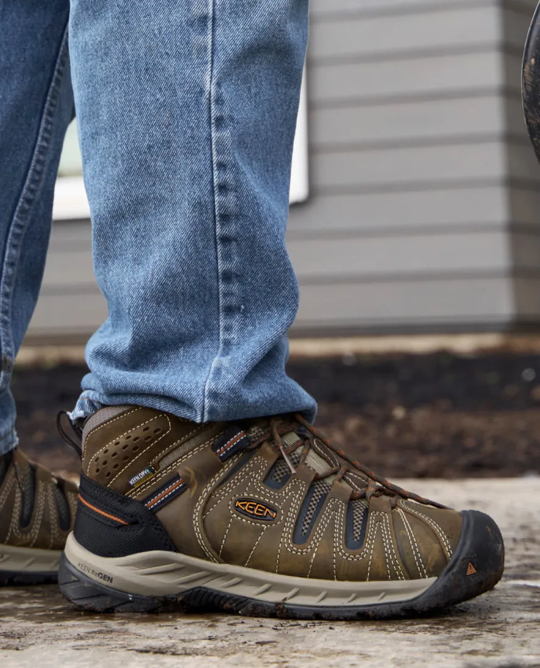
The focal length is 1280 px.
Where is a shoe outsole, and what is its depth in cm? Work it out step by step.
Pixel: (442, 593)
Endpoints: (75, 604), (503, 567)
Apparent size = sqrt((503 - 75)**2 + (604 - 567)**2) = 430 px
Real size ~ 29.5 cm
Depth = focal length * real size / apparent size = 1280 * 29.5 / 430 = 87.8 cm
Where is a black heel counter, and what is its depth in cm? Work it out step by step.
Pixel: (116, 523)
Endpoints: (77, 505), (177, 550)
Apparent size = sqrt((177 - 77)**2 + (550 - 505)**2) = 110 px
Real size ~ 7.7 cm
Depth = focal length * real size / apparent size = 1280 * 7.7 / 110 = 89.6 cm
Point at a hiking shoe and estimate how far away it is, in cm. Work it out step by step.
Pixel: (259, 526)
Endpoints: (82, 500), (500, 559)
Apparent size = sqrt((500 - 82)**2 + (559 - 500)**2) = 422 px
Real size ~ 29.6 cm
Depth = focal length * real size / apparent size = 1280 * 29.6 / 422 = 89.8 cm
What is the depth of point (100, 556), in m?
0.905
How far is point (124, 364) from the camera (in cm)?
90.0
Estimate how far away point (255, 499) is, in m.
0.898
